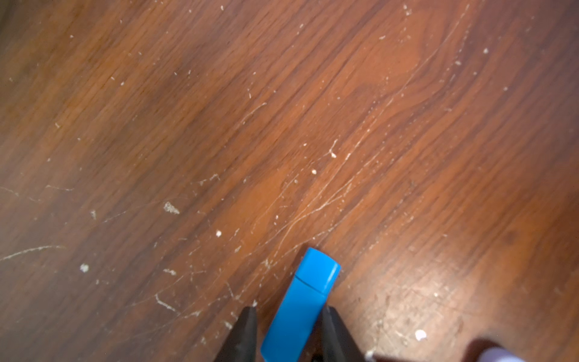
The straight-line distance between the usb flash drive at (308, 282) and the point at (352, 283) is two centimetres.
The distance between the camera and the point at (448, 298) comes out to nine centimetres.
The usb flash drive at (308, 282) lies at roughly ten centimetres from the camera.
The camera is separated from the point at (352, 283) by ten centimetres.
